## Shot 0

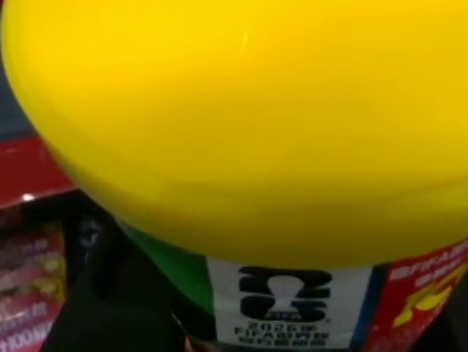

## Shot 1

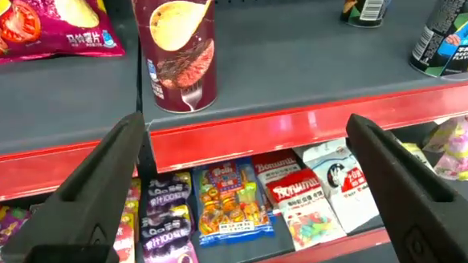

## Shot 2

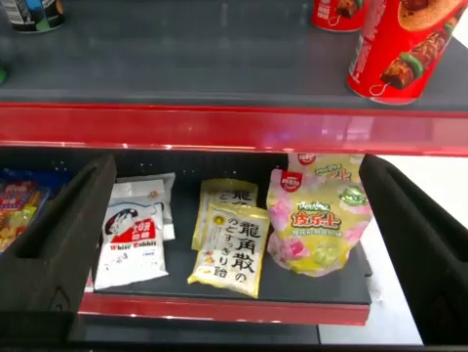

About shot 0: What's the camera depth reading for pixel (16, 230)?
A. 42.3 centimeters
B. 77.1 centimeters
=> B
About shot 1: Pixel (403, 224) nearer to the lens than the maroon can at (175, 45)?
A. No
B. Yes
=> B
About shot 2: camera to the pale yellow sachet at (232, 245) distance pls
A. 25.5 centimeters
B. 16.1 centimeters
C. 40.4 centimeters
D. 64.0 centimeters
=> D
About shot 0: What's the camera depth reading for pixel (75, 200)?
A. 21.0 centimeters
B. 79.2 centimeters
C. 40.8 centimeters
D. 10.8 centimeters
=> B
